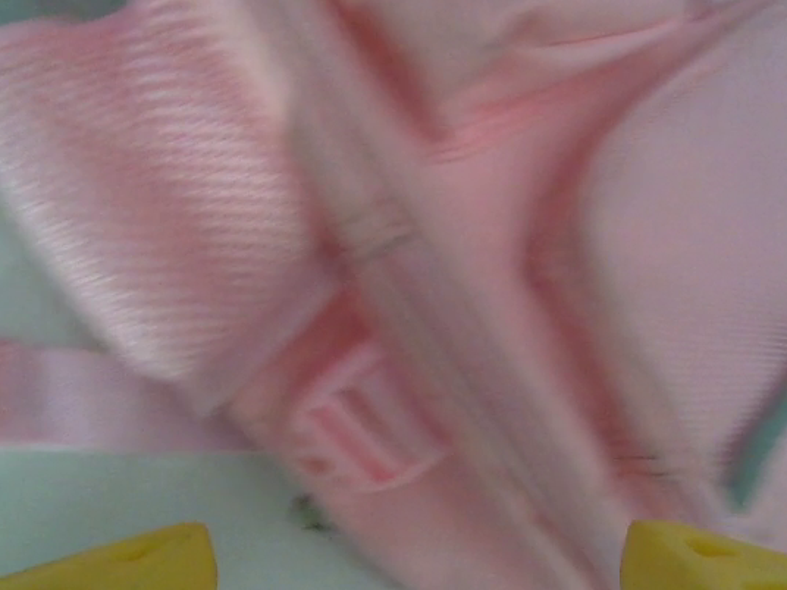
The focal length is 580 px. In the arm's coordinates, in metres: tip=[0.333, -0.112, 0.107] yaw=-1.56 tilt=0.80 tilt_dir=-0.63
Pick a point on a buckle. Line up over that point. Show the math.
Buckle: at (364, 426)
Spot straight below the gripper: (260, 501)
Gap right in the picture ≈ 0.009 m
Gap up in the picture ≈ 0.020 m
Picture right, in the arm's axes = (cos(yaw), sin(yaw)) = (cos(-1.56), sin(-1.56)) = (0.011, -1.000)
Picture up, in the arm's axes = (-sin(yaw), cos(yaw)) = (1.000, 0.011)
Move = gap right · picture right + gap up · picture up = 0.009 · (0.011, -1.000) + 0.020 · (1.000, 0.011) = (0.020, -0.009) m
Target = tip + move = (0.333, -0.112) + (0.020, -0.009) = (0.353, -0.121) m
Length of the move = √(0.020² + (-0.009)²) = 0.022 m
Already lined up (within 0.02 m)? 0.022 ≥ 0.02, so no
